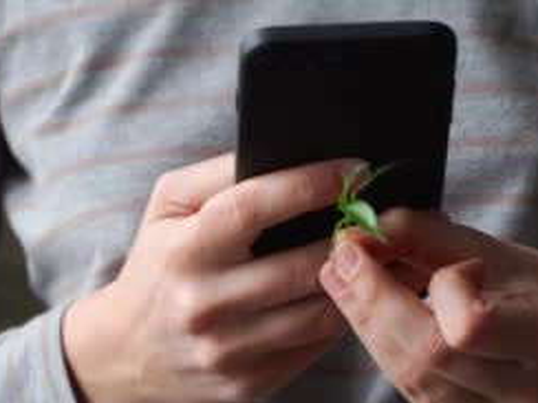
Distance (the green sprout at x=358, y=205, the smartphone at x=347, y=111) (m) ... 0.033
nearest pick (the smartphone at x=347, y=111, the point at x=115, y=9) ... smartphone at x=347, y=111
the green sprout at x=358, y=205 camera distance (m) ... 0.806
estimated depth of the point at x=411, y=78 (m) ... 0.808
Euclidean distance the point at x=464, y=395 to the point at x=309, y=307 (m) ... 0.061
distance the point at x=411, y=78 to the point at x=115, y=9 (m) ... 0.178
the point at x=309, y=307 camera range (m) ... 0.834
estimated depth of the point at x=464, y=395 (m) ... 0.824
